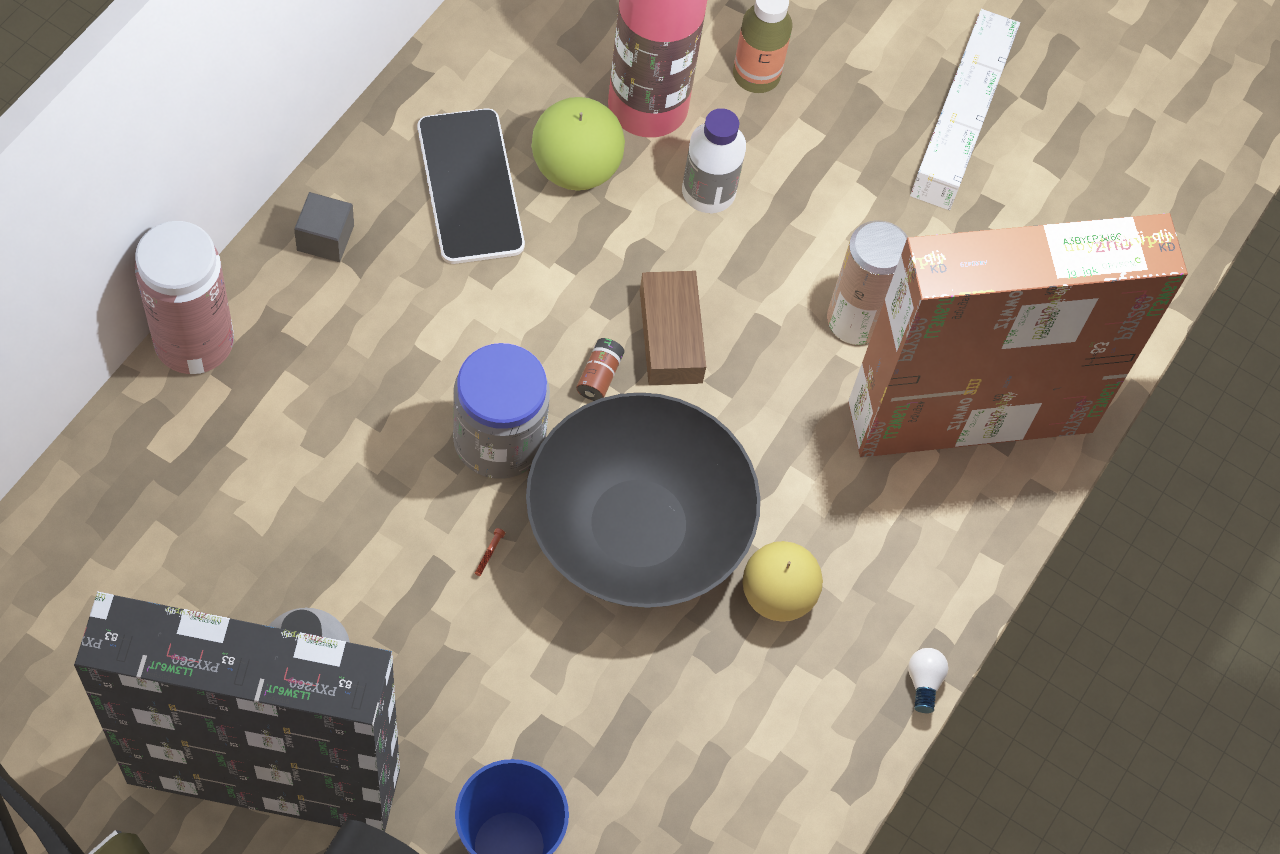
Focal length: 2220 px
How far does the bulb at (x=927, y=677) sit from point (x=935, y=391)? Answer: 0.24 metres
Could you estimate how far the bulb at (x=927, y=677) is from the camera? Answer: 1.82 metres
I'm trying to figure out if the bottle at (x=762, y=46) or point (x=385, y=751) is closer to the camera. Which? Answer: point (x=385, y=751)
What's the z-distance of the box at (x=965, y=110) from the camera? Answer: 2.05 metres
